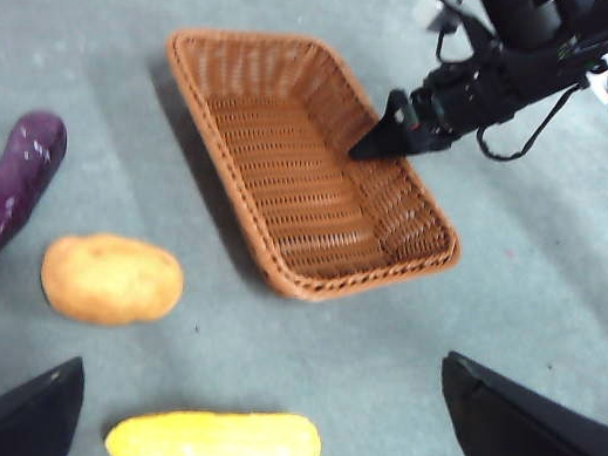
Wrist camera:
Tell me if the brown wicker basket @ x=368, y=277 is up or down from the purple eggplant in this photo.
Down
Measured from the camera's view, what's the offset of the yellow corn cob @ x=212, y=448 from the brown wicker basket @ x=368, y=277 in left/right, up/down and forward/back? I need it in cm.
11.1 centimeters left / 10.0 centimeters down / 9.0 centimeters back
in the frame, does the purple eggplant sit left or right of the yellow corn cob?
Left
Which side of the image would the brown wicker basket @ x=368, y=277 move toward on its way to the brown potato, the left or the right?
Left
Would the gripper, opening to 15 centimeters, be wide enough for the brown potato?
Yes
